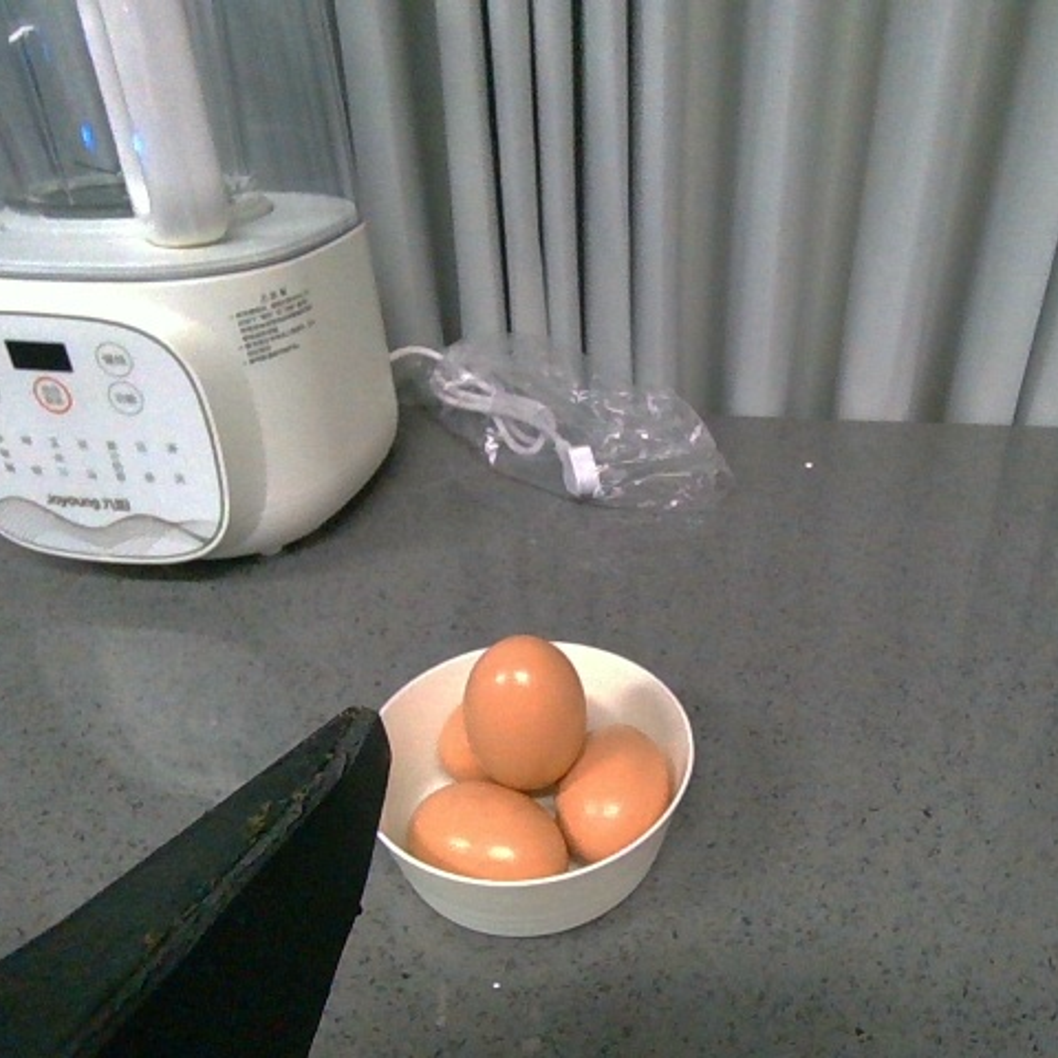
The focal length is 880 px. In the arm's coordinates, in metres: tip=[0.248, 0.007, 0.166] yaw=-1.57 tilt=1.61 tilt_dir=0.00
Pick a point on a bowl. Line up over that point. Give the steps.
Bowl: at (613, 884)
Where the gripper would land: below the picture
Gap right in the picture ≈ -0.024 m
Gap up in the picture ≈ 0.123 m
Picture right, in the arm's axes = (cos(yaw), sin(yaw)) = (cos(-1.57), sin(-1.57)) = (0.001, -1.000)
Picture up, in the arm's axes = (-sin(yaw), cos(yaw)) = (1.000, 0.001)
Move = gap right × picture right + gap up × picture up = -0.024 × (0.001, -1.000) + 0.123 × (1.000, 0.001) = (0.123, 0.024) m
New position = tip + move = (0.248, 0.007) + (0.123, 0.024) = (0.371, 0.031) m
Distance to move = √(0.123² + 0.024²) = 0.125 m
Already lined up (within 0.02 m)? 0.125 ≥ 0.02, so no
